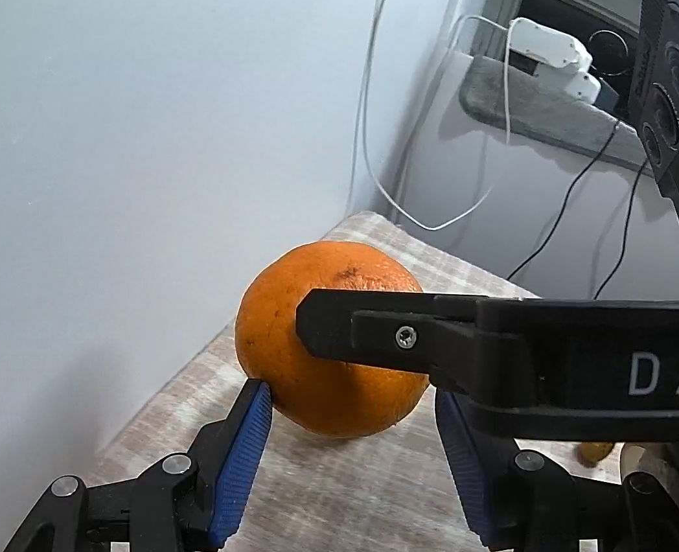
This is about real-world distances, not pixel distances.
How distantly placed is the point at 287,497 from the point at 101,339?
10.9 cm

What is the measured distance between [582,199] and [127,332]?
534 millimetres

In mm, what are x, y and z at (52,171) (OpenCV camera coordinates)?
(-86, -32, 94)

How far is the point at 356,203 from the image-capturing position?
420mm

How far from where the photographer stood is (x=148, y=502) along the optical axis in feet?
0.204

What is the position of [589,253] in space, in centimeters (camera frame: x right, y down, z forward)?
(35.5, -3.4, 48.7)

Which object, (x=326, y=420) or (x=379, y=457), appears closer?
(x=326, y=420)

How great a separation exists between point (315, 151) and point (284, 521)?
0.227 meters

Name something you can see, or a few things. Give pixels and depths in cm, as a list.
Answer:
- large orange [337, 400]: 11.4 cm

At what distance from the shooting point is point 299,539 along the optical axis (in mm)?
149

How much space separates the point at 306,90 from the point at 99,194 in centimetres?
14.3

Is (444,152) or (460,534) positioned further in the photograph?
(444,152)

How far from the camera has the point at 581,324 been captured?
0.052 meters

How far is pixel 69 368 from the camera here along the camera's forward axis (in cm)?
12.8

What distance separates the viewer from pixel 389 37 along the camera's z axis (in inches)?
11.46

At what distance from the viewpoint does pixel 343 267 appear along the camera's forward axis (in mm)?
131

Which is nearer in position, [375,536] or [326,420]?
[326,420]

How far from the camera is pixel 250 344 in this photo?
0.125 m
